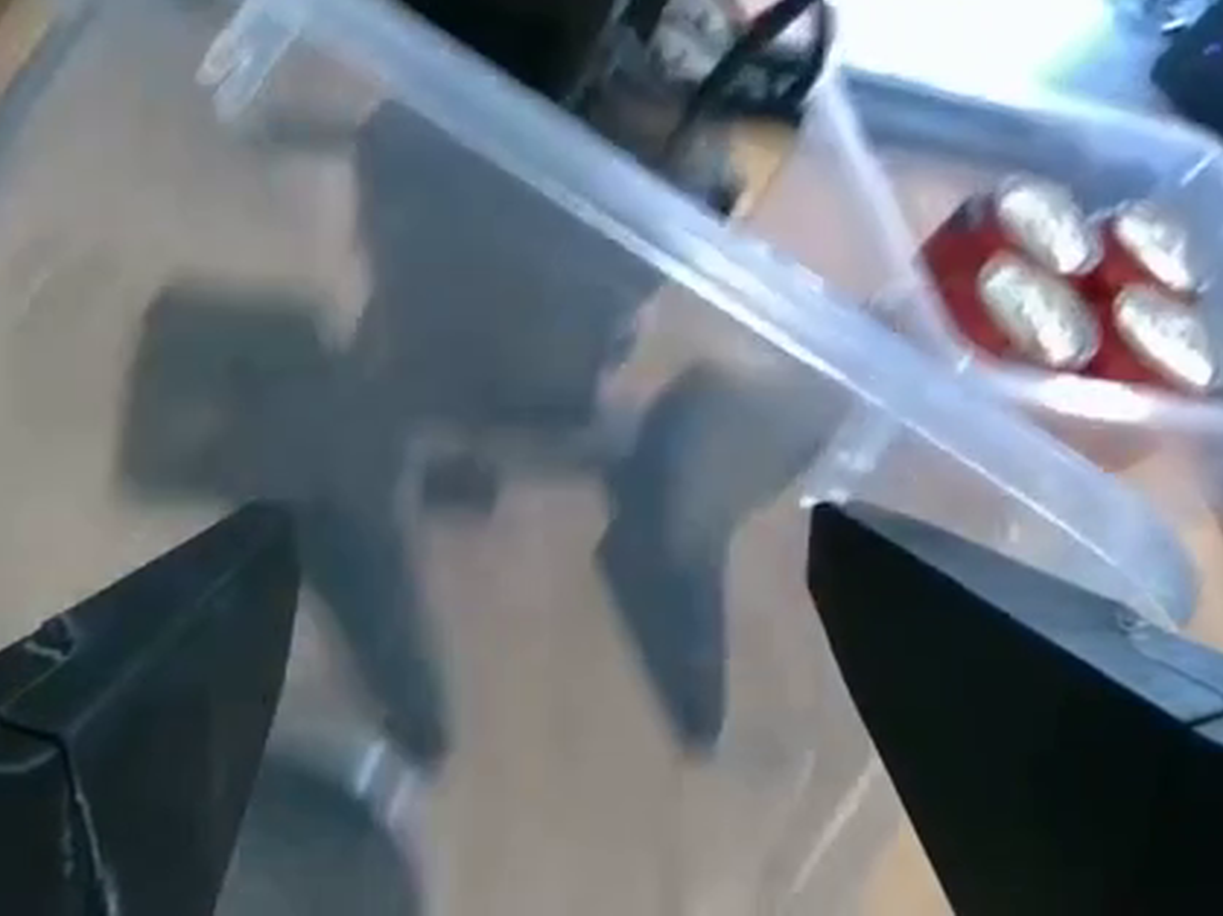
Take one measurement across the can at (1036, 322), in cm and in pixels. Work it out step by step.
True size ≈ 5.3 cm
Opposite edges: (954, 277), (1095, 354)
Size in pixels = sqrt((1095 - 954)^2 + (354 - 277)^2) = 161 px
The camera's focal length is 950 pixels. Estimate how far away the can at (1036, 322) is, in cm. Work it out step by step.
Depth = focal length * true size / size in pixels = 950 * 5.3 / 161 = 31.3 cm
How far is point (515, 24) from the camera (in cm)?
23.6
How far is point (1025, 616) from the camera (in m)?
0.074
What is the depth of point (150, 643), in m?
0.071
